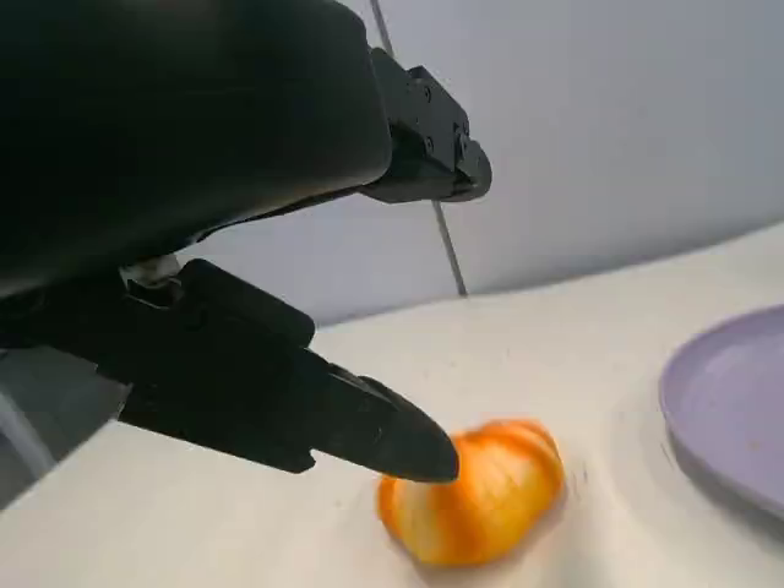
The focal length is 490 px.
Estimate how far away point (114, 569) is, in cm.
33.4
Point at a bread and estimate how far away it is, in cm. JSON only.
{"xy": [478, 496], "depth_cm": 23.6}
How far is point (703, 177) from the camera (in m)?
0.510
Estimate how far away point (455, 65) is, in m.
0.520
